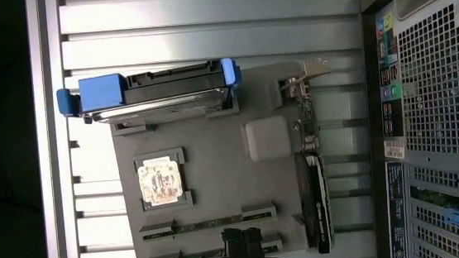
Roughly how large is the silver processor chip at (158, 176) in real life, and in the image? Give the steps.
True size ≈ 4.9 cm
Edges: (155, 158), (164, 203)
Size in pixels = √((164 - 155)² + (203 - 158)²) = 46 px
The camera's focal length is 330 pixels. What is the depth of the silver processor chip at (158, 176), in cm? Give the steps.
Depth = focal length · true size / size in pixels = 330 · 4.9 / 46 = 35.2 cm
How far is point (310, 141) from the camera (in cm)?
29.3
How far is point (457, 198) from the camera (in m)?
0.25
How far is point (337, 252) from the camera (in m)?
0.37
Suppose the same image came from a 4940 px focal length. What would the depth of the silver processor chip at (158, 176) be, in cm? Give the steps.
Depth = focal length · true size / size in pixels = 4940 · 4.9 / 46 = 526.2 cm
